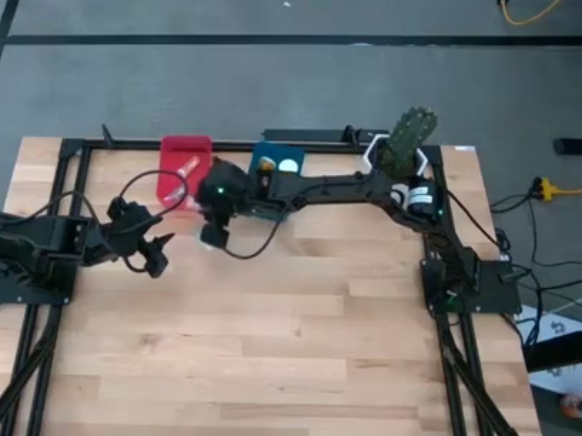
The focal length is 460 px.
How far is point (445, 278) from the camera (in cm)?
92.6
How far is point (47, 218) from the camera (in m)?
0.784
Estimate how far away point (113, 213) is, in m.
0.925
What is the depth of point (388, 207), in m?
0.747
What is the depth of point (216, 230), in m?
0.943
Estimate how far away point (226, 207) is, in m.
0.916
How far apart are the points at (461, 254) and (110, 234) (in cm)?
65.6
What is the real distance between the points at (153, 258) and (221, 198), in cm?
18.2
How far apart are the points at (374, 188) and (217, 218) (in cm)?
35.3
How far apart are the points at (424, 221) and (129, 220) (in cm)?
52.2
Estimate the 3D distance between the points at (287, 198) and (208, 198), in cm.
18.1
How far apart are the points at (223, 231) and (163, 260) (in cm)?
14.8
